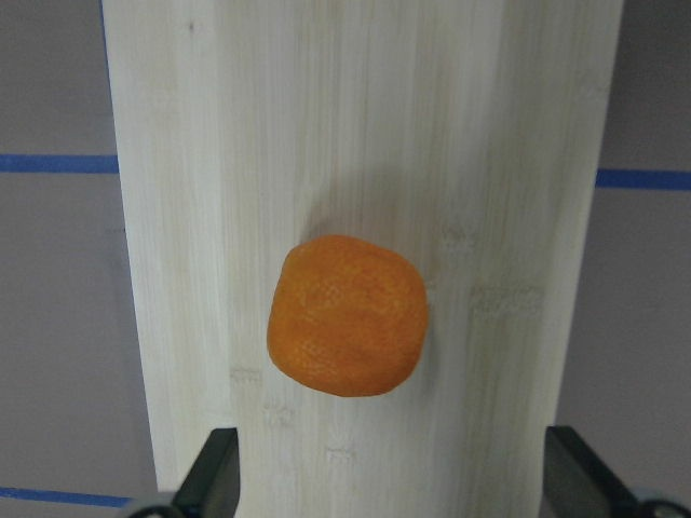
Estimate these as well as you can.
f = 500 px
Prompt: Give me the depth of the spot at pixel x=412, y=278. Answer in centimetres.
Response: 22.8 cm from the camera.

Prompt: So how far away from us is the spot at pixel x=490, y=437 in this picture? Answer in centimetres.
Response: Somewhere near 29.4 cm.

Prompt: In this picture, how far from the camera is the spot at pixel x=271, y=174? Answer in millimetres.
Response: Its depth is about 253 mm.

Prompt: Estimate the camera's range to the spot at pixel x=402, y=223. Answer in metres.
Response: 0.256 m or so.

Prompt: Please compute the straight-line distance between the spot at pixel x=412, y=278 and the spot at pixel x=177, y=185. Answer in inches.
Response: Straight line: 5.1 in.

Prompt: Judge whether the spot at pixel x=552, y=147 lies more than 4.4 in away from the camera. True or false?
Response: True

